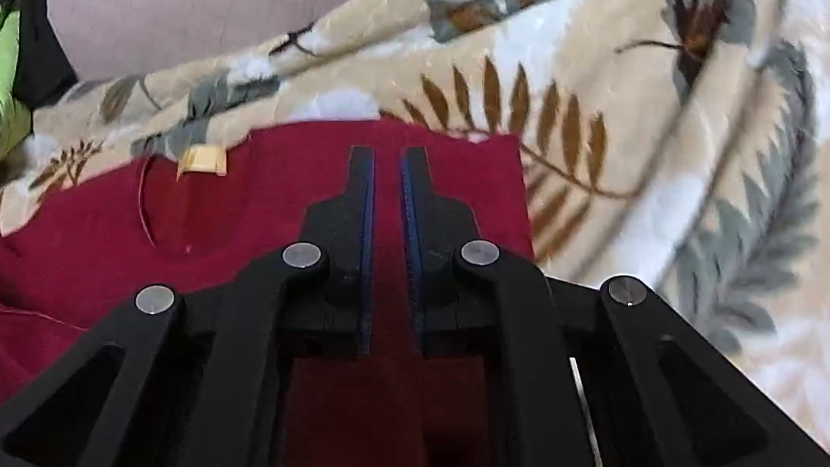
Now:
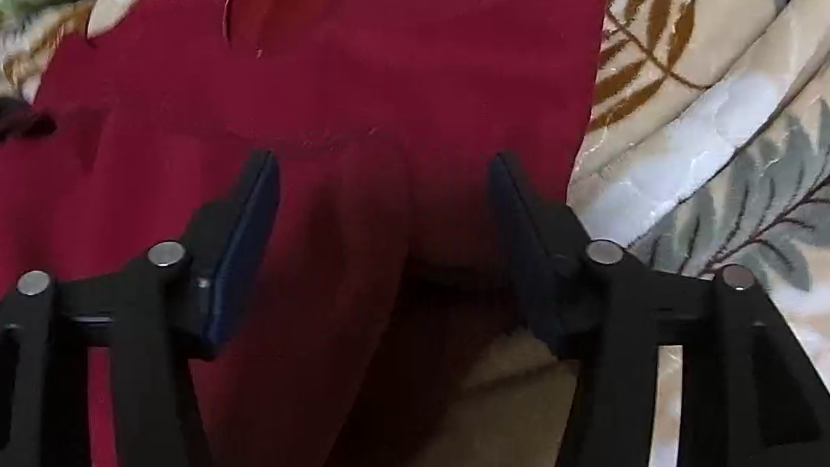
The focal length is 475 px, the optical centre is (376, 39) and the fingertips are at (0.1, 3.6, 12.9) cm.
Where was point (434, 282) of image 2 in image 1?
[451, 450]
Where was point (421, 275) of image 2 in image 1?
[439, 449]
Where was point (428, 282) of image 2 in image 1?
[446, 452]
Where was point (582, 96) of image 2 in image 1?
[523, 244]
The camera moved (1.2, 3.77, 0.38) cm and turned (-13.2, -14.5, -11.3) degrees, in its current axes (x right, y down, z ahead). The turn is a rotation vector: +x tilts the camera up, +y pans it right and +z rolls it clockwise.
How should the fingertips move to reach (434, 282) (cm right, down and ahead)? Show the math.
Match in image 1: (451, 450)
Lens distortion: too large to triangulate
Depth ≈ 14.2 cm
Right of the camera ≈ 1.9 cm
Down from the camera ≈ 8.0 cm
Offset = (right, down, depth) - fingertips = (1.9, 8.0, 14.2) - (0.1, 3.6, 12.9) = (1.8, 4.4, 1.3) cm
If I closed now, would that point be between the fingertips? no
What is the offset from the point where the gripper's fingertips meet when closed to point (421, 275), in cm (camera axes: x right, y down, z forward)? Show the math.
Match in image 1: (439, 449)
Lens distortion: too large to triangulate
Depth ≈ 14.4 cm
Right of the camera ≈ 1.5 cm
Down from the camera ≈ 7.9 cm
Offset = (right, down, depth) - fingertips = (1.5, 7.9, 14.4) - (0.1, 3.6, 12.9) = (1.4, 4.3, 1.5) cm
If I closed now, would that point be between the fingertips? no
